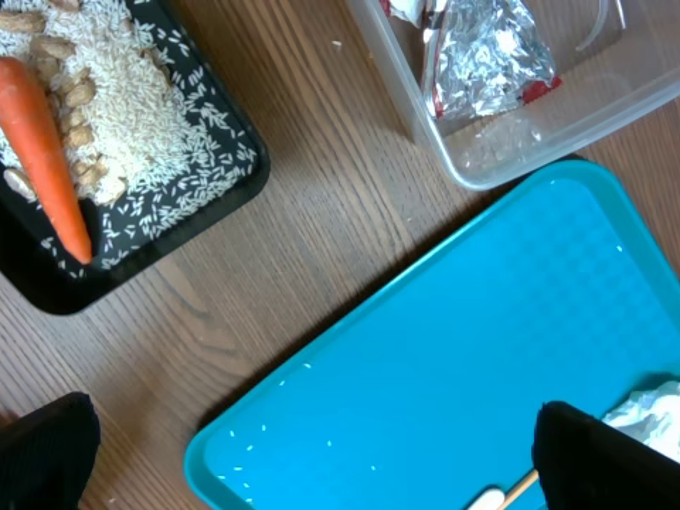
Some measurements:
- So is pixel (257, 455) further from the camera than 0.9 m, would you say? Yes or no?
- No
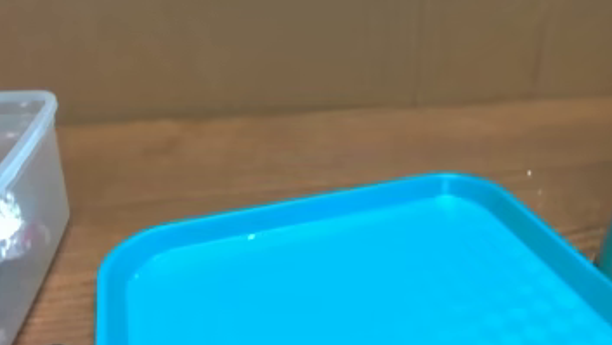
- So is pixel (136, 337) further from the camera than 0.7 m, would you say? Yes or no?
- No
